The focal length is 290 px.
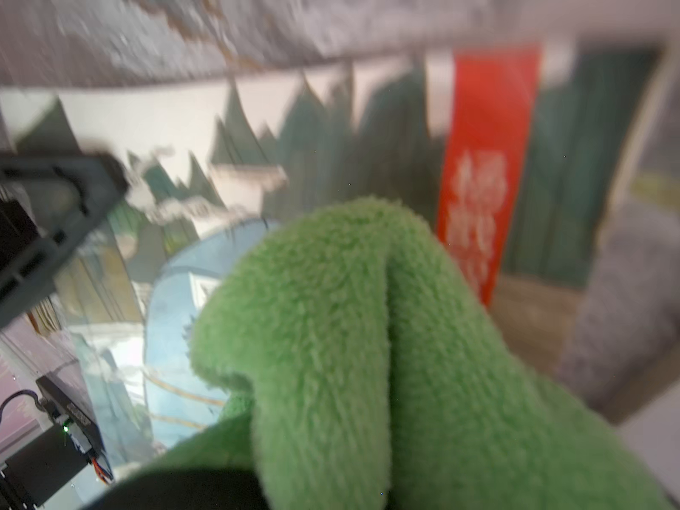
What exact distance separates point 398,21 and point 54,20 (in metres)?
0.137

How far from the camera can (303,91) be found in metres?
0.074

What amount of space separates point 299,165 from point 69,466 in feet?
1.524

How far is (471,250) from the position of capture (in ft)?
0.236

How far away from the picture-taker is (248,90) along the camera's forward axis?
0.260 ft

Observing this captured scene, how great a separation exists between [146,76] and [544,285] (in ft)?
0.429

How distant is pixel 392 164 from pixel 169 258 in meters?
0.098

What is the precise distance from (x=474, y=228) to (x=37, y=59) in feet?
0.603

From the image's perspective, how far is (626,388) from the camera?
70mm

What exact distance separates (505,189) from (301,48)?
0.187 ft

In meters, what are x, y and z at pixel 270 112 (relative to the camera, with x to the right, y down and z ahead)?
(-0.020, -0.038, 0.079)

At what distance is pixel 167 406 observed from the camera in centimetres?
15.1

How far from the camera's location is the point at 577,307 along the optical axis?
0.221 ft

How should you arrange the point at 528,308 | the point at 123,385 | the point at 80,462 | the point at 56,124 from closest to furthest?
the point at 528,308 → the point at 56,124 → the point at 123,385 → the point at 80,462

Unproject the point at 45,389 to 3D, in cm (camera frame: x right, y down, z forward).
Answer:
(-38.3, 16.3, 33.9)

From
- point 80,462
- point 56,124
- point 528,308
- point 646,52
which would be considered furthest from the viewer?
point 80,462

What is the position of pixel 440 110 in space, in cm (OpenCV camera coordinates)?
(2.1, -2.9, 6.4)

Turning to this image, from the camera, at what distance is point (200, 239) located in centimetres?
10.5

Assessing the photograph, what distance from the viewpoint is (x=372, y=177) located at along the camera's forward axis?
0.075 meters

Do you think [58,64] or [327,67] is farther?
[58,64]

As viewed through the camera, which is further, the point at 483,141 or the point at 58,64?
the point at 58,64

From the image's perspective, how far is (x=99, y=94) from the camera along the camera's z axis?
10.3 centimetres
